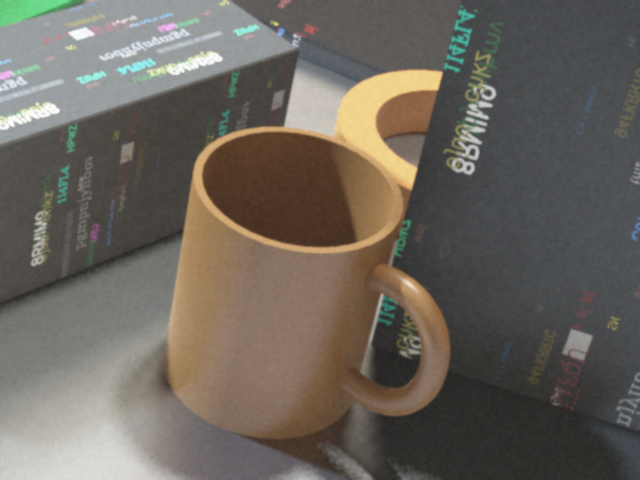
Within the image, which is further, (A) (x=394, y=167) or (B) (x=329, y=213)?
(A) (x=394, y=167)

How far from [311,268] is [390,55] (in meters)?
0.289

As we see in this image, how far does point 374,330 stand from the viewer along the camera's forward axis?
0.619 m

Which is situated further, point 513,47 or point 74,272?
point 74,272

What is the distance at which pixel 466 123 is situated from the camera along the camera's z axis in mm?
556

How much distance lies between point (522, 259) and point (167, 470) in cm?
15.2

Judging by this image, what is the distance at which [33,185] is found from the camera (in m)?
0.580

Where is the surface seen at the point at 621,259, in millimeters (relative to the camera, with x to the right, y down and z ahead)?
(110, 7, 570)

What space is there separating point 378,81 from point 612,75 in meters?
0.225

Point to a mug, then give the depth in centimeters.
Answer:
[288, 304], 53.4 centimeters

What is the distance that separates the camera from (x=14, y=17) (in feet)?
2.530

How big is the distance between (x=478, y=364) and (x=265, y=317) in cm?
11.4

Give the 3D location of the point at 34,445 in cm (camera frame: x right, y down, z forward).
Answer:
(-10.1, 7.2, 54.9)

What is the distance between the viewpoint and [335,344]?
553mm

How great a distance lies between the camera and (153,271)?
0.637 meters

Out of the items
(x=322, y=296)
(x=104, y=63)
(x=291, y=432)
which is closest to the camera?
(x=322, y=296)

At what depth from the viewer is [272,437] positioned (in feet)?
1.878

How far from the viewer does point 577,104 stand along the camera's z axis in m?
0.540
